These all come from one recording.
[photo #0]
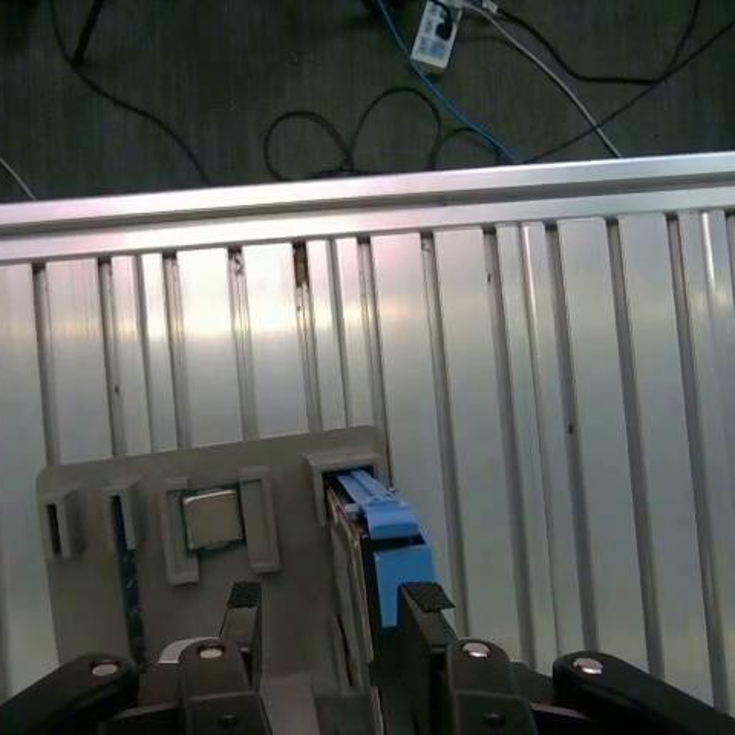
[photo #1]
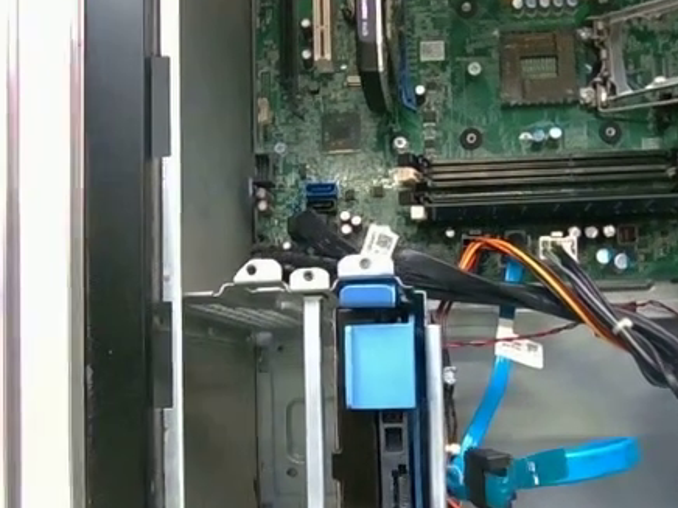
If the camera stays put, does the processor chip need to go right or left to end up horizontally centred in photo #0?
right
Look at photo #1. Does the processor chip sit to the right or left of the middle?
right
